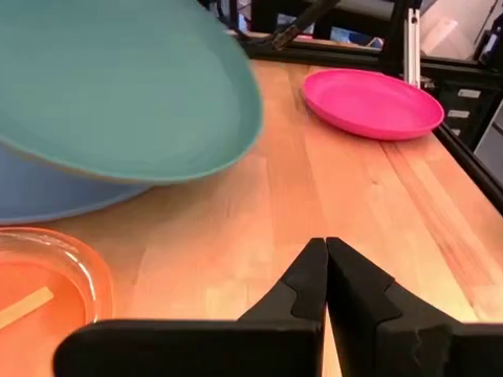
Gripper needs to line up with the pink plate at x=362, y=100. Right or left? -> Right
To reach the pink plate at x=362, y=100, does the blue plate at x=12, y=190 need to go left or right, judging by the image? -> Right
So to get the pink plate at x=362, y=100 to the blue plate at x=12, y=190, are we moving it closer to the camera or farther from the camera? -> Closer
If a person carried the orange plate at x=12, y=261 to the pink plate at x=362, y=100, would they be moving it farther from the camera or closer to the camera? -> Farther
